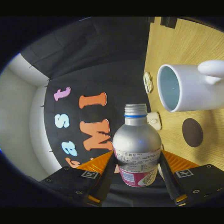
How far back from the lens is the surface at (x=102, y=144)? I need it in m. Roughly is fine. 0.77 m or so.
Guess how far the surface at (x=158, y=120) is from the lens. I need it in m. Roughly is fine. I'd estimate 0.41 m.
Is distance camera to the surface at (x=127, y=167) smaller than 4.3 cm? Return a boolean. False
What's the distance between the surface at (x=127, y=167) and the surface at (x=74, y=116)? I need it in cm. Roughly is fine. That's roughly 78 cm.
